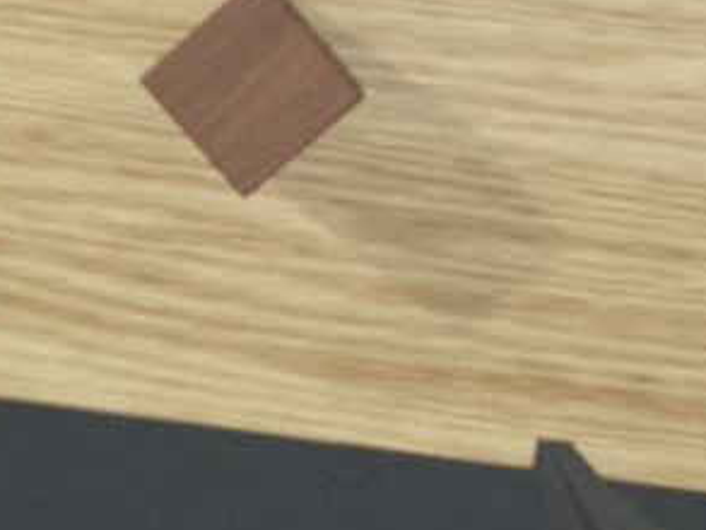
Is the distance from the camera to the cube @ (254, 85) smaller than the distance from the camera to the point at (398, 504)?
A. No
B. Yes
B
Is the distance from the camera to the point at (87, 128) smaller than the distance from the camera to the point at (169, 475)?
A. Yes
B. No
A
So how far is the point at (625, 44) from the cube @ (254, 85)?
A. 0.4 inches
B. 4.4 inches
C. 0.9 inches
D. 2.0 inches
B
